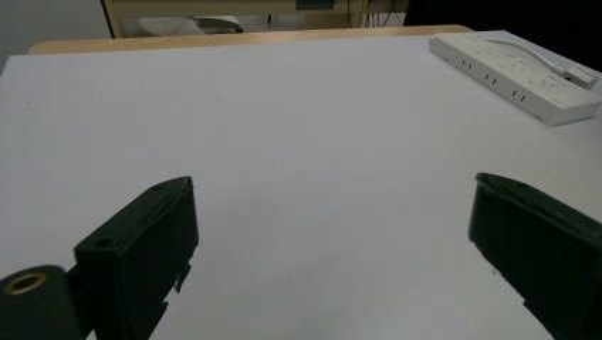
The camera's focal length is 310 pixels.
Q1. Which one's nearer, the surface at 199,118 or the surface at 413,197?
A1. The surface at 413,197.

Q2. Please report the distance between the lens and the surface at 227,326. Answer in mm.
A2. 155 millimetres.

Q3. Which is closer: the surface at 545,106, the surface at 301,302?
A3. The surface at 301,302.

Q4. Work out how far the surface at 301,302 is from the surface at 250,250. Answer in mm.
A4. 44 millimetres.

